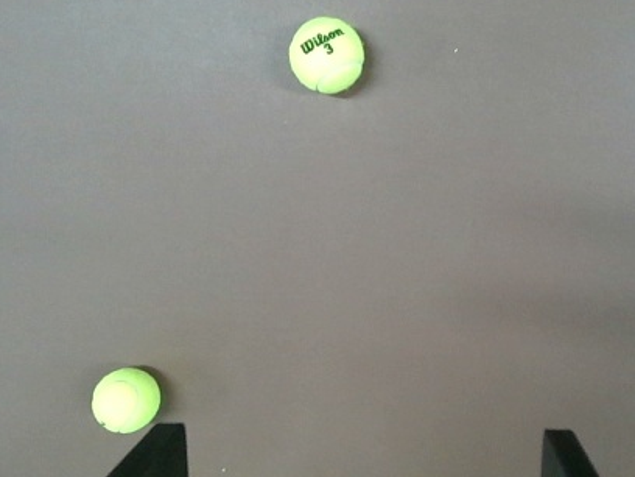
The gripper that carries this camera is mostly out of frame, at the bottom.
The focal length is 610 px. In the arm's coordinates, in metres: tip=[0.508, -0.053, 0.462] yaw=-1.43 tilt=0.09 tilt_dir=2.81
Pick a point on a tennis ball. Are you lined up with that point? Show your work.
Tennis ball: pixel (327, 49)
Going straight down, the gripper lands at: (411, 218)
Offset right in the picture ≈ -0.070 m
Offset up in the picture ≈ 0.164 m
Picture right, in the arm's axes = (cos(yaw), sin(yaw)) = (cos(-1.43), sin(-1.43)) = (0.140, -0.990)
Picture up, in the arm's axes = (-sin(yaw), cos(yaw)) = (0.990, 0.140)
Move = offset right × picture right + offset up × picture up = -0.070 × (0.140, -0.990) + 0.164 × (0.990, 0.140) = (0.153, 0.092) m
Target = tip + move = (0.508, -0.053) + (0.153, 0.092) = (0.661, 0.039) m
Length of the move = √(0.153² + 0.092²) = 0.179 m
Lined up (within 0.02 m)? 0.179 ≥ 0.02, so no
